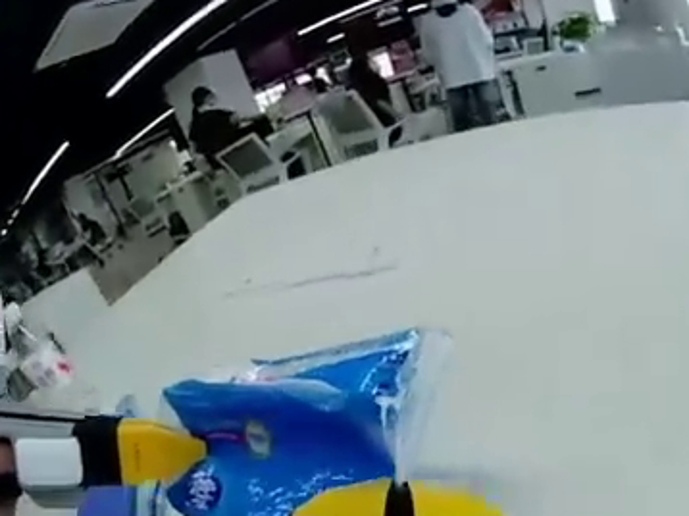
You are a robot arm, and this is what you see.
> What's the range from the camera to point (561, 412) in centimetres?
19.2
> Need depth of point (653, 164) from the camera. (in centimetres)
40.8
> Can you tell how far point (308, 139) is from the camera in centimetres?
379.8
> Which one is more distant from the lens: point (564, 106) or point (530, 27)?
point (530, 27)
